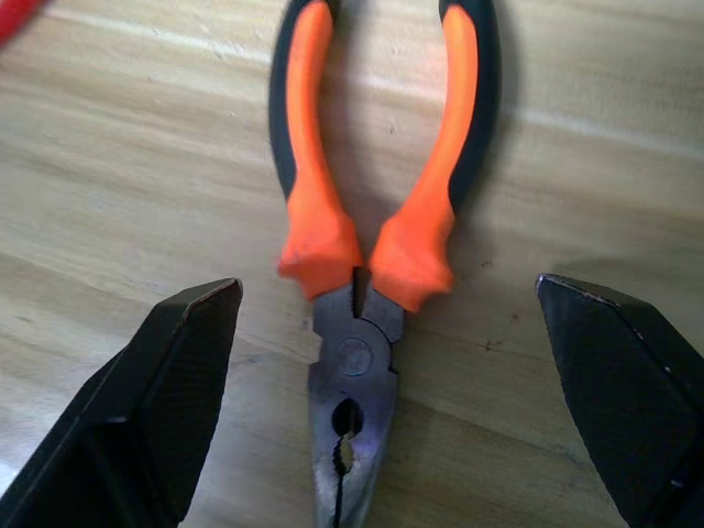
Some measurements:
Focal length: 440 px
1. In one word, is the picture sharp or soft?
Soft
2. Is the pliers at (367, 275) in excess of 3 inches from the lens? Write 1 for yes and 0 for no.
1
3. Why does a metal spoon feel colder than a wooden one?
Metal conducts heat away from your hand faster than wood does.
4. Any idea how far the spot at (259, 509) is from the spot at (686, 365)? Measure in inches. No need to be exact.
Approximately 4 inches
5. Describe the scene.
A pair of pliers with orange and black handles lies on a pale wood-grain surface, its metal nose pointing toward the bottom of the photo. Two dark gripper fingers reach in from the left and right, and part of something red shows in the top left corner.
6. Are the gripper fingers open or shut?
Open, set wide apart
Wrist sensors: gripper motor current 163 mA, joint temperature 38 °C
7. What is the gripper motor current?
163 mA
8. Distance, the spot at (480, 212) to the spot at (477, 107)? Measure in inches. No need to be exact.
Approximately 1 inch
